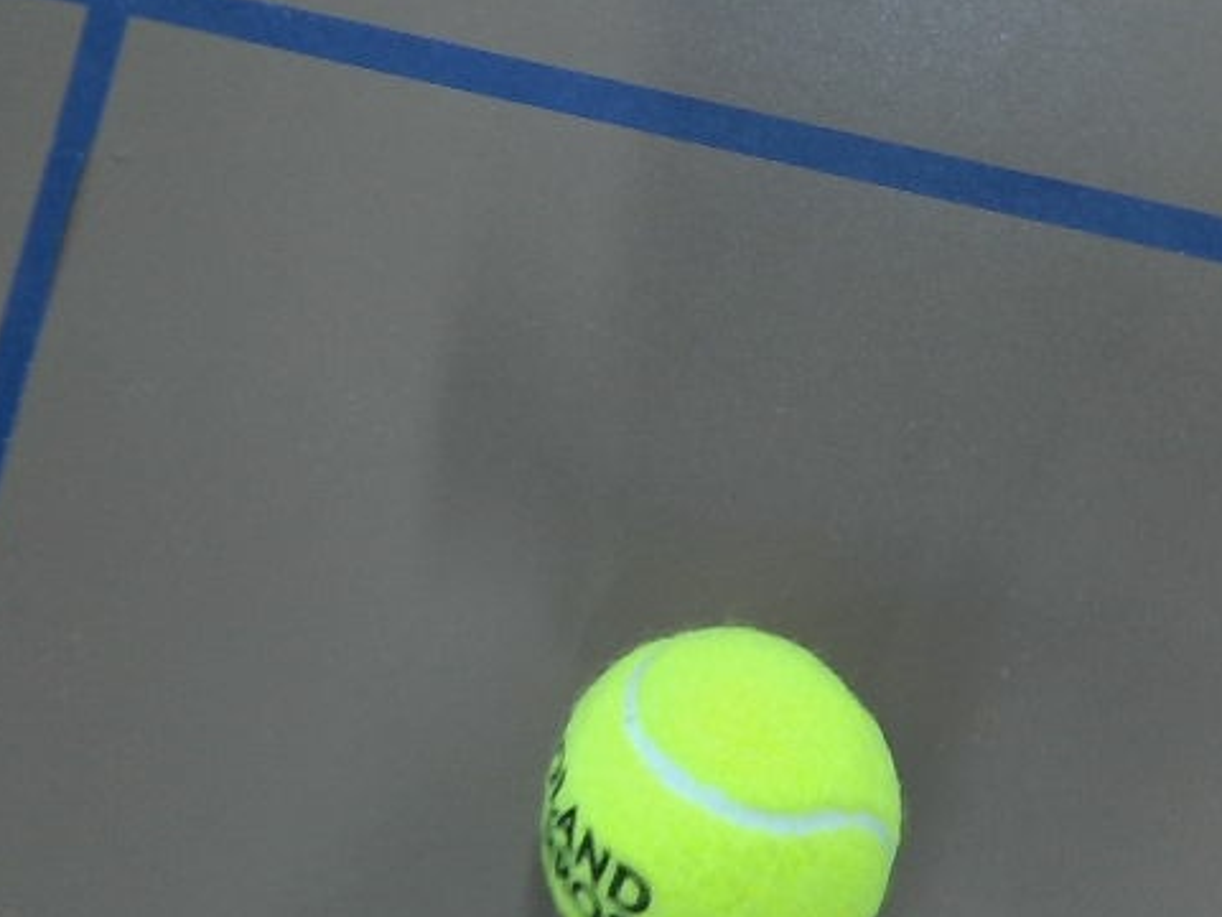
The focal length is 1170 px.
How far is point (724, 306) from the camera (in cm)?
27.3
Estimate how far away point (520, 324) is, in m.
0.274
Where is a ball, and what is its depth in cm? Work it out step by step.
Location: (721, 824)
Edges: (551, 764), (889, 877)
Apparent size = √((889 - 551)² + (877 - 764)²) = 356 px
True size ≈ 6.7 cm
Distance = focal length · true size / apparent size = 1170 · 6.7 / 356 = 22.0 cm
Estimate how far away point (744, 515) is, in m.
0.272
